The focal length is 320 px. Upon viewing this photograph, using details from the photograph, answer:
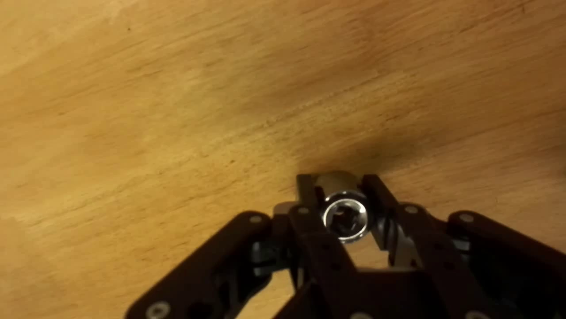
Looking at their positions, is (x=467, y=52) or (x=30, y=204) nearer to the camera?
(x=467, y=52)

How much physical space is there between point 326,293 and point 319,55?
0.110 metres

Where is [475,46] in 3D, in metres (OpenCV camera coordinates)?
(0.083, -0.050, 0.140)

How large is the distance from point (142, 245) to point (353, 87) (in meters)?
0.156

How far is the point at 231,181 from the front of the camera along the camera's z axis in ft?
0.584

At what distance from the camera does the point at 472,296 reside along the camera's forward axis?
0.246 feet

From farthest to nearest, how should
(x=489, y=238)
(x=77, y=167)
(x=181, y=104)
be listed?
(x=77, y=167)
(x=181, y=104)
(x=489, y=238)

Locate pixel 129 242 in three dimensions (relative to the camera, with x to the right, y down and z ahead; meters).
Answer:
(-0.096, 0.050, 0.202)

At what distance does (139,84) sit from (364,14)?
4.60 inches

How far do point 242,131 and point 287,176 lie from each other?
3.3 centimetres

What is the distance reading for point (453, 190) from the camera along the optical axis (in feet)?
0.526

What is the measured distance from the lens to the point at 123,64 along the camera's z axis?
0.168m

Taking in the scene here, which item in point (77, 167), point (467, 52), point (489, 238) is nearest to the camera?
point (489, 238)

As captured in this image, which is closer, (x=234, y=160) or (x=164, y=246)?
(x=234, y=160)

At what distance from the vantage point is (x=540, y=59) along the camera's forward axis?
5.43 inches

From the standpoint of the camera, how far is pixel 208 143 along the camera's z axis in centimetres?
17.3

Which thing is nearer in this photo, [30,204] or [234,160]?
[234,160]

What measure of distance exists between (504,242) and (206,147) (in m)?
0.137

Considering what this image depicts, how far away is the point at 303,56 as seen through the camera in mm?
153

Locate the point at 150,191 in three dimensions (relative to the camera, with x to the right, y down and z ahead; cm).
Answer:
(-7.7, 1.8, 18.8)

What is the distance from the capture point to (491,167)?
0.154 meters

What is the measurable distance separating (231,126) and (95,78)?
0.254 ft

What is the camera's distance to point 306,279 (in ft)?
0.330
